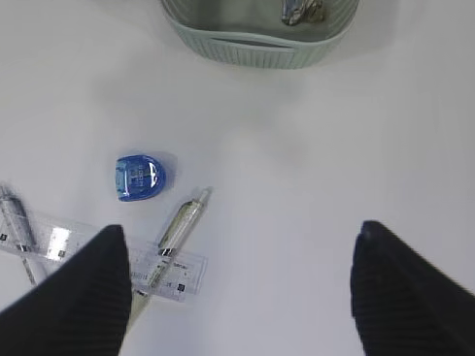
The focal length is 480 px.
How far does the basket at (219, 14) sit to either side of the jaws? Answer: left by 10 mm
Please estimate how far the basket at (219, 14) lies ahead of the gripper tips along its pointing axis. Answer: 347 mm
